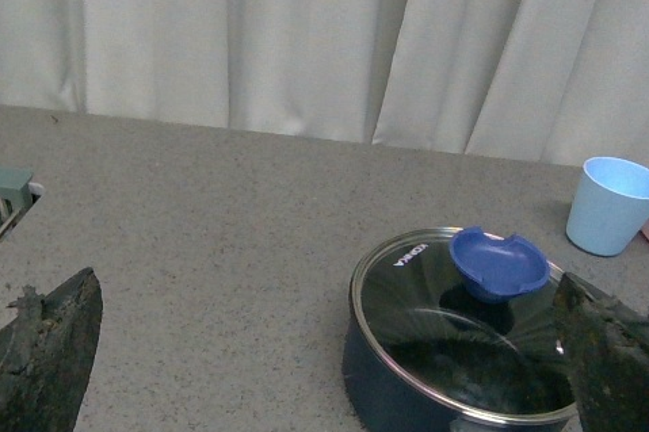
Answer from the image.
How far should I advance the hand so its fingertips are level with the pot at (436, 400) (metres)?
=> 0.127 metres
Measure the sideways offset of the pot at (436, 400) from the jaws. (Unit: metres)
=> right by 0.084 metres
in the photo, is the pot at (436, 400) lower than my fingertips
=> yes
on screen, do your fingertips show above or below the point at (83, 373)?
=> above
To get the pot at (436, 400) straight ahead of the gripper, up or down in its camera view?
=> down
